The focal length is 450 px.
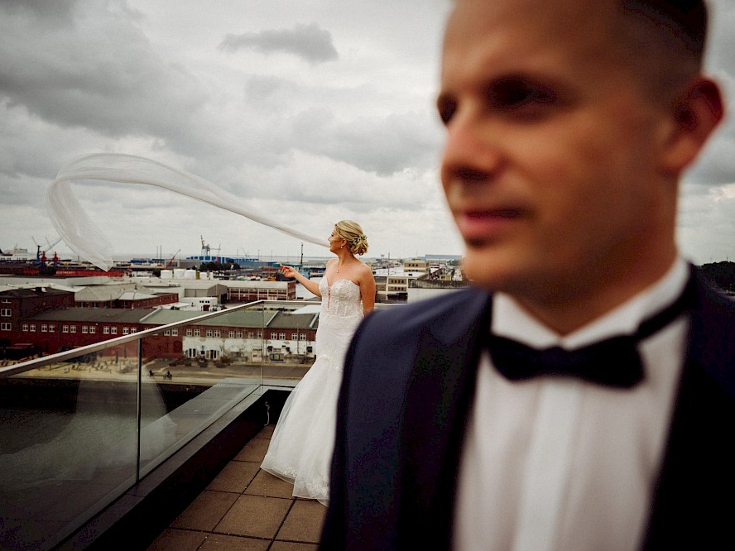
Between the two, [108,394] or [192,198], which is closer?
[192,198]

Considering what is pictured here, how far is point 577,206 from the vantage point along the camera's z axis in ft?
1.20

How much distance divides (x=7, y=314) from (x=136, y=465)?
43039mm

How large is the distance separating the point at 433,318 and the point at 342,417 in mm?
193

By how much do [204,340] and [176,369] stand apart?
46 cm

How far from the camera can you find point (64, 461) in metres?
2.75

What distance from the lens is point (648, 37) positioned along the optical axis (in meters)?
0.39

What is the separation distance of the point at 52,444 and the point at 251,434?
7.19 feet

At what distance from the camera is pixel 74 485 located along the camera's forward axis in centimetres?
275

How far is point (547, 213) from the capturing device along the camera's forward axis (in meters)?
0.37

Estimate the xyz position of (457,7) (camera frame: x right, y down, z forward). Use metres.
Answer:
(0.09, -0.26, 0.44)

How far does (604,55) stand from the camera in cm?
37

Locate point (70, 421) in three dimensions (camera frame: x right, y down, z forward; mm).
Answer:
(-1842, 909, 2867)

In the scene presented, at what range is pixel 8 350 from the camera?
3371 centimetres

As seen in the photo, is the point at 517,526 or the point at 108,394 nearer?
the point at 517,526

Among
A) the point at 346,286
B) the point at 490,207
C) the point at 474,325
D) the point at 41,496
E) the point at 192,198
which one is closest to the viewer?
the point at 490,207

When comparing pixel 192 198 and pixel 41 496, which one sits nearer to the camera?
pixel 192 198

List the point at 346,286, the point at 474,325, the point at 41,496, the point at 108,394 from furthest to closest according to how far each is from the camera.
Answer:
the point at 346,286 > the point at 108,394 > the point at 41,496 > the point at 474,325

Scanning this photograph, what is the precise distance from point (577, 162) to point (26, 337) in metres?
39.1

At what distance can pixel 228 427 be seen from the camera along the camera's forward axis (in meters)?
4.23

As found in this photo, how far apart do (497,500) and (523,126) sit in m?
0.41

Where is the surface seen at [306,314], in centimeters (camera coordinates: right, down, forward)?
(-68, 44, 513)

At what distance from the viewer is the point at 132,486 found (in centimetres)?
313
